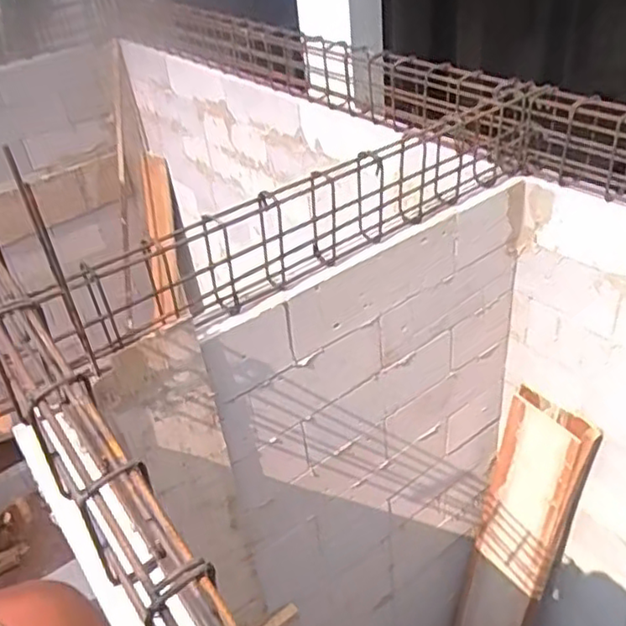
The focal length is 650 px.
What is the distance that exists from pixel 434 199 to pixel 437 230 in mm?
114

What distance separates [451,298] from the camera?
207.1 cm

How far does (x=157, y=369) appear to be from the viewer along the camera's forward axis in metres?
1.50

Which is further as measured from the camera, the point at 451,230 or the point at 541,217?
the point at 541,217

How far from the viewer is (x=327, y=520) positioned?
2.23 meters

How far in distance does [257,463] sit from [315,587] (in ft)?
2.56

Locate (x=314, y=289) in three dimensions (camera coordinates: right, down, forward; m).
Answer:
(0.003, -0.060, 1.700)

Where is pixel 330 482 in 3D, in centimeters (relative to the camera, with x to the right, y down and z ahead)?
(5.7, 56.7, 217.0)

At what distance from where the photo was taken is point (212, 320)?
1.59m

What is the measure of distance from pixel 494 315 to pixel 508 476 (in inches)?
30.08

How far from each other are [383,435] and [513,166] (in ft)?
3.23

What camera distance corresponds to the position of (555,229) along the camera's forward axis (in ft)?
6.83

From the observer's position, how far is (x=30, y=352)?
1.24 m

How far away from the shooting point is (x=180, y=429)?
5.264 ft

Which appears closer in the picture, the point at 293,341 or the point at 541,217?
the point at 293,341

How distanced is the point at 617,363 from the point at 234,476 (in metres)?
1.30

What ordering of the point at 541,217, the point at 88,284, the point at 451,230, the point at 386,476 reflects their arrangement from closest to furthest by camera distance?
the point at 88,284 < the point at 451,230 < the point at 541,217 < the point at 386,476

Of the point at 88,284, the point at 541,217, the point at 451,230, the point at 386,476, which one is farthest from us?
the point at 386,476

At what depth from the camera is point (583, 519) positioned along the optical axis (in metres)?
2.64

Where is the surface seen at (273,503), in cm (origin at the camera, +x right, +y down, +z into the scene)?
(-12.2, 58.4, 199.8)

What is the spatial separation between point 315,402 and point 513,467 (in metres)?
1.14

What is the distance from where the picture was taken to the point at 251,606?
216.0cm
